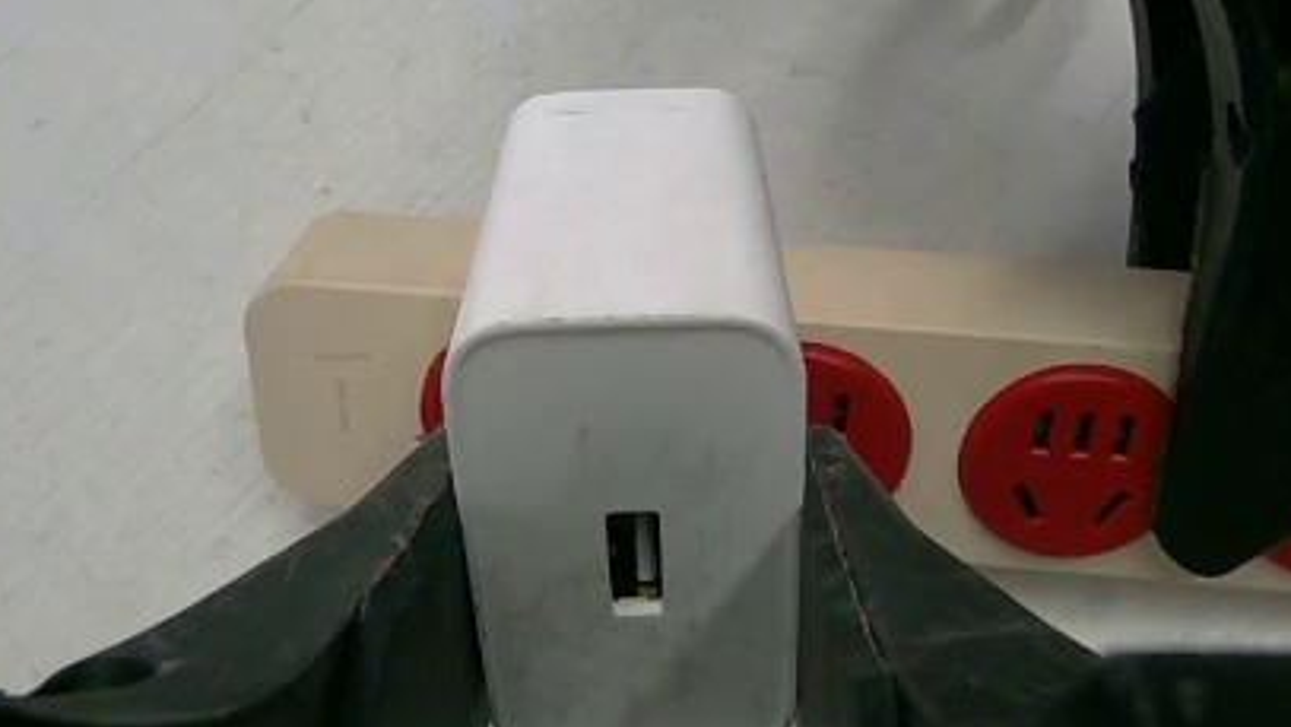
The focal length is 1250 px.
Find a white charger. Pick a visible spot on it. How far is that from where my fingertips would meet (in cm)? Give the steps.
Where the fingertips would meet: at (651, 454), depth ≈ 14.9 cm
White charger: at (626, 366), depth ≈ 10.7 cm
Ahead = object depth - fingertip depth = 10.7 - 14.9 = -4.2 cm
Right of the fingertips ≈ -0.1 cm
Down from the fingertips ≈ -1.2 cm
Distance = √(ahead² + right² + down²) = √((-4.2)² + (-0.1)² + (-1.2)²) = 4.4 cm
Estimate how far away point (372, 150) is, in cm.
27.3
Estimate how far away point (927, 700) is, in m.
0.07
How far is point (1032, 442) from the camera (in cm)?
19.8
